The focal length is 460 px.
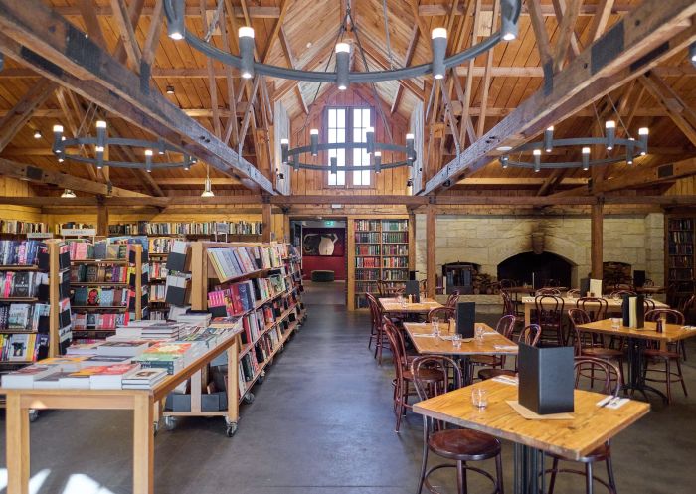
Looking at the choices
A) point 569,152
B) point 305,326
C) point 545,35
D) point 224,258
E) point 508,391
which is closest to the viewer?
point 508,391

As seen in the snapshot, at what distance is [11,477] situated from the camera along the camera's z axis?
257 centimetres

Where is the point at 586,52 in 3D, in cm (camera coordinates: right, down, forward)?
(171, -140, 332)

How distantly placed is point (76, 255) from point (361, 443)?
474 centimetres

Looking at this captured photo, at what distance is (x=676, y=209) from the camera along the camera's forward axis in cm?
1327

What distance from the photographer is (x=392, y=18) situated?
900cm

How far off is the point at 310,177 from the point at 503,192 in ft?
19.1

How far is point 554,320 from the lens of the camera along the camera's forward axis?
8.31 m

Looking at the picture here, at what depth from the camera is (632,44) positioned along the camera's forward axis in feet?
9.12

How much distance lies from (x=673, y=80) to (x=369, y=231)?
309 inches

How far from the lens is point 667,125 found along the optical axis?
11.3m

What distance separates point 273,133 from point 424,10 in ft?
15.5

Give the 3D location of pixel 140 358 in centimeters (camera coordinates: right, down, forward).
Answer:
(-134, 72, 298)

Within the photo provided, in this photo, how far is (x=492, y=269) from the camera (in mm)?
13453

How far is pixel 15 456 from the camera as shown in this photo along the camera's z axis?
2582mm

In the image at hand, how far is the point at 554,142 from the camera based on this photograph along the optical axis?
21.7 feet

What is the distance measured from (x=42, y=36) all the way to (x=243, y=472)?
127 inches

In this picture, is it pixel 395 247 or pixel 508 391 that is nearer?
pixel 508 391

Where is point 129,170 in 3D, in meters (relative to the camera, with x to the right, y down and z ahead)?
(-6.27, -2.20, 13.23)

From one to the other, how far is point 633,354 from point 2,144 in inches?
415

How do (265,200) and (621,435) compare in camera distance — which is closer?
(621,435)

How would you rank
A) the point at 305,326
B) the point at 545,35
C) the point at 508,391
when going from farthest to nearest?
the point at 305,326 → the point at 545,35 → the point at 508,391

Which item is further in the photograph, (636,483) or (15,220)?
(15,220)
